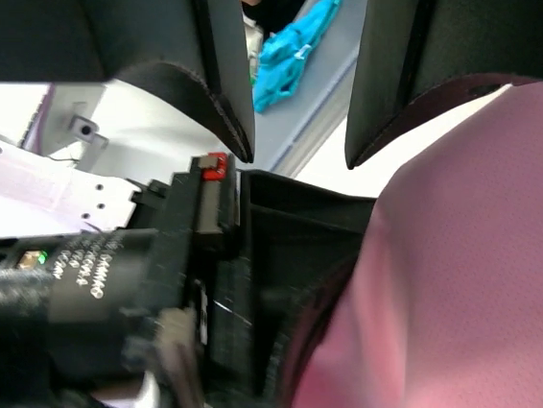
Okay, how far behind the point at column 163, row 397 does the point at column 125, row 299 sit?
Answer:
2.4 centimeters
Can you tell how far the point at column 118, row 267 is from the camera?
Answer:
11.4 centimeters
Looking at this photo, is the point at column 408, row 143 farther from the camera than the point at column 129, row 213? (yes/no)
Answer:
No
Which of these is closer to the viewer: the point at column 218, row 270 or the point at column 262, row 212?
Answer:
The point at column 218, row 270
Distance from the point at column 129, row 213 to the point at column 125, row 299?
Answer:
36.5 centimeters
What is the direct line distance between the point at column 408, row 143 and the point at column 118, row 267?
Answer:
21.0 centimeters
